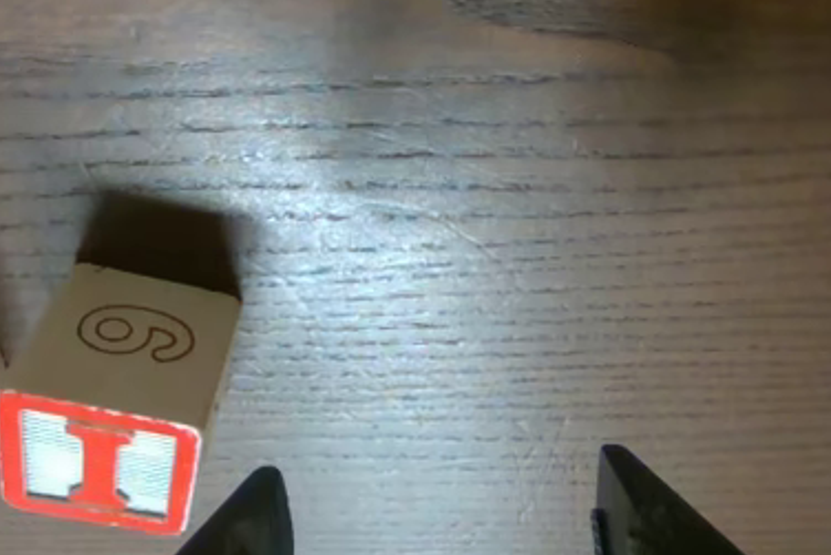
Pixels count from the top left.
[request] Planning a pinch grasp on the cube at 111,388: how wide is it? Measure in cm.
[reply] 3.0 cm
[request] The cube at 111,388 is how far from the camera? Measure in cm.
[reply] 10.7 cm
